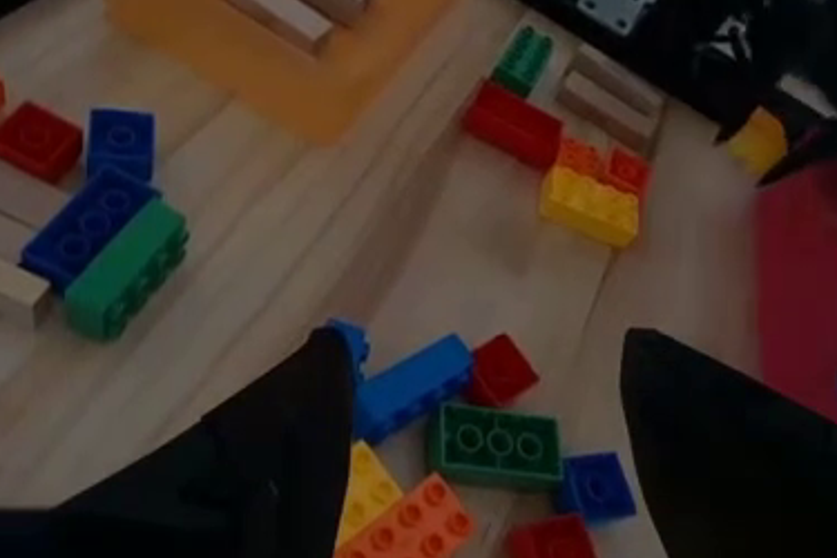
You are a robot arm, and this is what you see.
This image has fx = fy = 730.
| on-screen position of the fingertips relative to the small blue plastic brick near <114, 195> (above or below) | below |
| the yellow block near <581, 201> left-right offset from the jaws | 3 inches to the right |
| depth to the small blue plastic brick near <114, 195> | 14 inches |
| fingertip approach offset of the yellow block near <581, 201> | 14 inches |
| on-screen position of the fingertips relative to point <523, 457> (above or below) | above |
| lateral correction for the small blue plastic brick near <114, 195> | left |
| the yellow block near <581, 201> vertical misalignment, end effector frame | 3 inches down |
